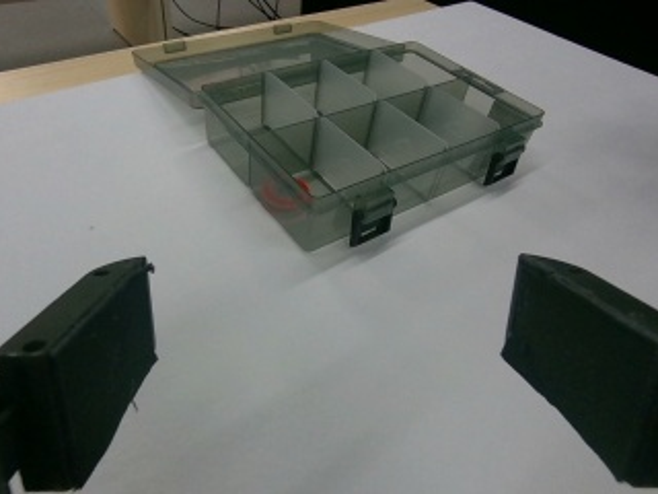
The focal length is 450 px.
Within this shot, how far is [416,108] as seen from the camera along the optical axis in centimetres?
32.0

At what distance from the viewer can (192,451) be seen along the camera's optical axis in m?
0.167

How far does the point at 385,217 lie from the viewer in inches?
9.86

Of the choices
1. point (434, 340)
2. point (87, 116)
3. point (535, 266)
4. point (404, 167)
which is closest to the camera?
point (535, 266)

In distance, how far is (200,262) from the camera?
234mm

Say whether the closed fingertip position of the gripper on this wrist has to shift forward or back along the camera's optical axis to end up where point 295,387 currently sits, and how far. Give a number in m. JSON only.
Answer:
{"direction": "forward", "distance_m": 0.079}

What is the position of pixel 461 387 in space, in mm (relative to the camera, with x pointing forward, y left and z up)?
(206, -59, -64)

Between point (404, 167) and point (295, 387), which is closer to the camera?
point (295, 387)

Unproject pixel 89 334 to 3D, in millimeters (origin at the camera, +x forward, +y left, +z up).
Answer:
(63, 36, -13)

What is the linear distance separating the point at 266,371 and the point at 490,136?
0.196m

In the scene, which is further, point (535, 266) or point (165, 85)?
point (165, 85)

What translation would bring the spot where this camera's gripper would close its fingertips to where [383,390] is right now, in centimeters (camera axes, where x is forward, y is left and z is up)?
(8.5, -2.3, -5.6)

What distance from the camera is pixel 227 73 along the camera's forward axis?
1.246 feet

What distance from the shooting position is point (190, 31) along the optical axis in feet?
6.479

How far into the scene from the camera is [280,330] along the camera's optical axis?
21.2 cm

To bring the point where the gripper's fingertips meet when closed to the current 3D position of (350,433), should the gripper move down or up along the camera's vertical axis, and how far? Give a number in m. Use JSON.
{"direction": "down", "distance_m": 0.068}

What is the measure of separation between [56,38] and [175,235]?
6.925ft

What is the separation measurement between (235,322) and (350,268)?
0.233 ft

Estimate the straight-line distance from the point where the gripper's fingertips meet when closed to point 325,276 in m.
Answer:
0.127

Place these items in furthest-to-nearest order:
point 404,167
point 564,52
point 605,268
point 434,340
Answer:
point 564,52 > point 605,268 > point 404,167 > point 434,340

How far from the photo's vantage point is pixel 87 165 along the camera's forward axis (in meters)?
0.276

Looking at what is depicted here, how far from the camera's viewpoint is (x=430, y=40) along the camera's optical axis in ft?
1.650

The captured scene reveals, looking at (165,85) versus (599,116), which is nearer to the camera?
(165,85)

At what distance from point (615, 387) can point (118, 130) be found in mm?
322

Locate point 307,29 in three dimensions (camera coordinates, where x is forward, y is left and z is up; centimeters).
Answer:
(47.2, 2.4, 23.0)

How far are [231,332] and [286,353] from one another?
0.092 ft

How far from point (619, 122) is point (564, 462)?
34.7 cm
